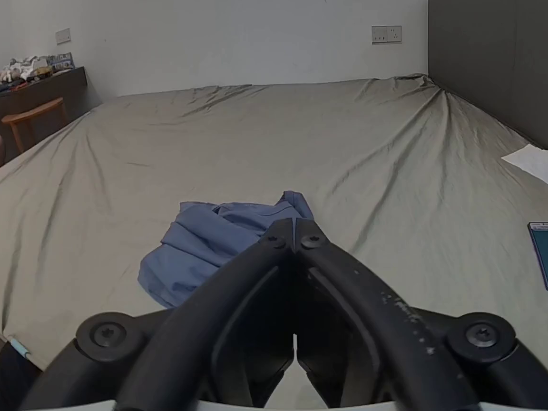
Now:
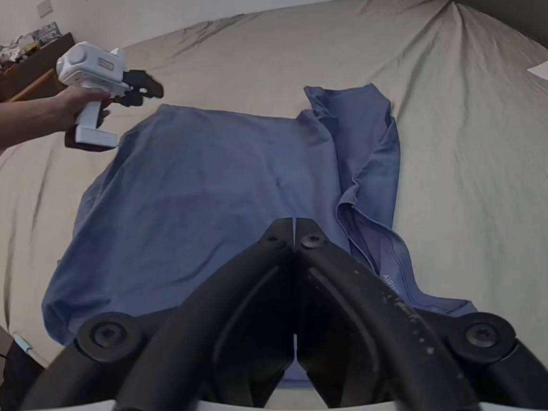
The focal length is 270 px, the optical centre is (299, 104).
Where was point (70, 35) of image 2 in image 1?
[82, 69]
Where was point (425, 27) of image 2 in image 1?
[415, 117]
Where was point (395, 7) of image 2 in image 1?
[390, 95]
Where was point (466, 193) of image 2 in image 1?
[434, 261]
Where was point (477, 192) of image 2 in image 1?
[443, 261]
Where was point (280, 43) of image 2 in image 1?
[284, 120]
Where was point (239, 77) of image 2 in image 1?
[246, 148]
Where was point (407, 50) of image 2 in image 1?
[396, 139]
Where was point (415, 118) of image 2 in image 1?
[397, 201]
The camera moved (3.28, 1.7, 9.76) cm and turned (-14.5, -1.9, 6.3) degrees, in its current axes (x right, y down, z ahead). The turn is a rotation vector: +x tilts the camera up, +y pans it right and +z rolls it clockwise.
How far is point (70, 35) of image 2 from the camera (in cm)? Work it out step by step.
In image 1: (82, 69)
Lens distortion: too large to triangulate
Estimated depth ≈ 135.8 cm
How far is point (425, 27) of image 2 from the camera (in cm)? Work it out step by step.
In image 1: (415, 117)
Lens distortion: too large to triangulate
Estimated depth ≈ 78.1 cm
